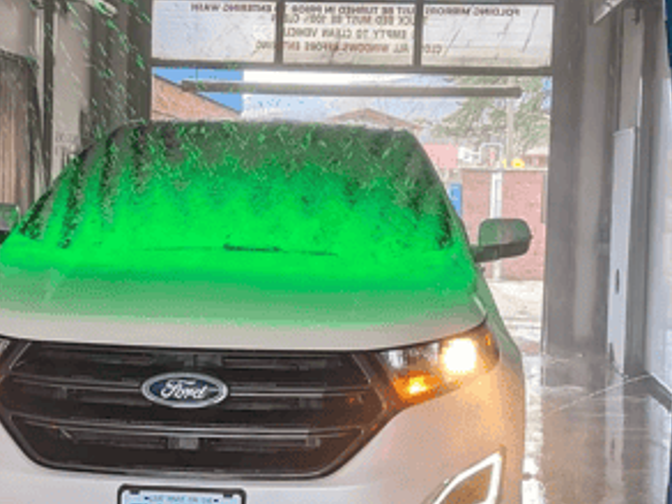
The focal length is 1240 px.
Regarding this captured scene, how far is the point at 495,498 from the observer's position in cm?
303

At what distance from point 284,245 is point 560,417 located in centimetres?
408

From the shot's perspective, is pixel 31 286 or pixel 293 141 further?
pixel 293 141

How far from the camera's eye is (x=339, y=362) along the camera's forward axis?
9.74 ft

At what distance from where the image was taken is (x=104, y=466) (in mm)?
2882

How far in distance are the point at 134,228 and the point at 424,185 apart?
3.21ft

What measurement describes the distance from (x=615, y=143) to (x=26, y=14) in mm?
5094

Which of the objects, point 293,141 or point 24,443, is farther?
point 293,141

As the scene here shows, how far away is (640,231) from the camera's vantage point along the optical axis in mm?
9632

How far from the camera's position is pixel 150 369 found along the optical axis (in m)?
2.96

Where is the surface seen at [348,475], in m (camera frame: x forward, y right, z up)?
(2.87, 0.03, -0.51)

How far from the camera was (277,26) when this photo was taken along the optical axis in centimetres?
1181

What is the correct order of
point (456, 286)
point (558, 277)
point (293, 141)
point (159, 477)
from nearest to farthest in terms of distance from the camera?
1. point (159, 477)
2. point (456, 286)
3. point (293, 141)
4. point (558, 277)

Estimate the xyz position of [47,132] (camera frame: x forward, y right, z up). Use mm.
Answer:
(10224, -2401, 994)

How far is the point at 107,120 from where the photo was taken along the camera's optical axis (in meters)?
12.1

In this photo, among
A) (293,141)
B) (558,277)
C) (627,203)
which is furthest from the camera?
(558,277)

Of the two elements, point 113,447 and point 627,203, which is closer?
point 113,447

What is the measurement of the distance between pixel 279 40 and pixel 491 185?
716 cm

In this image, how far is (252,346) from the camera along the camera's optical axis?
2.95 m

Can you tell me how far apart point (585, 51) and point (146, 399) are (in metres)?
9.24

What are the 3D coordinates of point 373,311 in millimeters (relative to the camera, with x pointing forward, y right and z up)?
(3107, 94, -148)

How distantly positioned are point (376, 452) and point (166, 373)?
525 millimetres

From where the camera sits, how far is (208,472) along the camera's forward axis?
288cm
